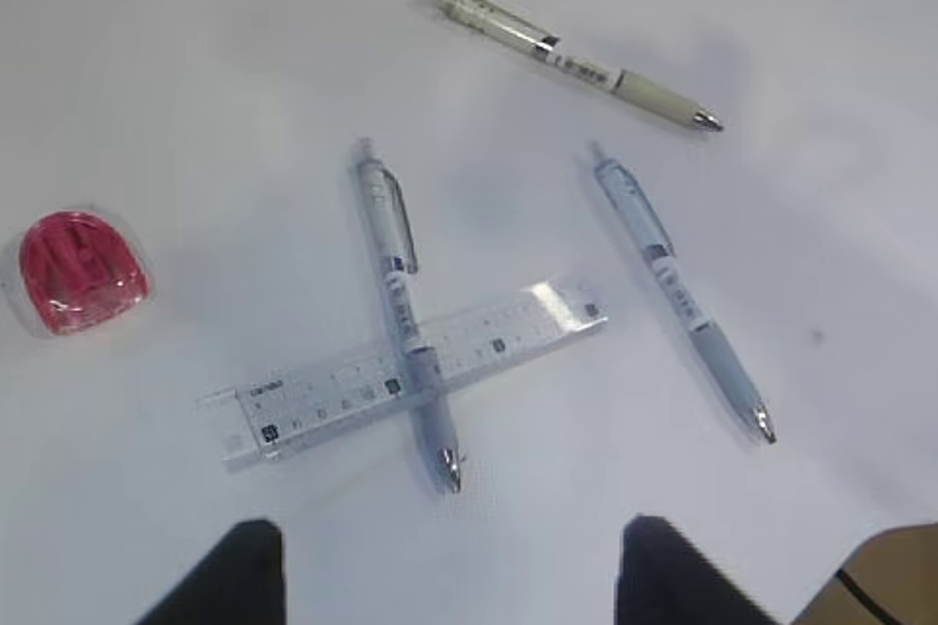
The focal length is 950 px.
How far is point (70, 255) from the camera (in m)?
0.335
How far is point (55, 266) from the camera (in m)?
0.333
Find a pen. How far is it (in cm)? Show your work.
Location: (626, 197)
Opposite edges: (596, 145), (769, 441)
Span in pixels = √((769 - 596)² + (441 - 145)²) = 343 px
Real span ≈ 14.9 cm
Distance = focal length · real span / span in pixels = 950 · 14.9 / 343 = 41.3 cm
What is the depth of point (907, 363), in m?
0.435
